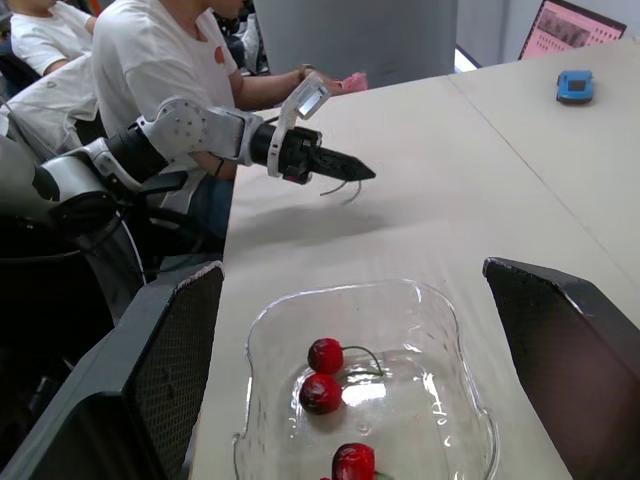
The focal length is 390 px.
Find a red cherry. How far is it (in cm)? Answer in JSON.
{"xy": [321, 392], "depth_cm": 29.9}
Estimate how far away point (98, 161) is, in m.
0.413
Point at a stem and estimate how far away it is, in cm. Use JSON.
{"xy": [354, 347], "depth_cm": 33.4}
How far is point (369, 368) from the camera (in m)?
0.328
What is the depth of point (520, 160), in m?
0.496
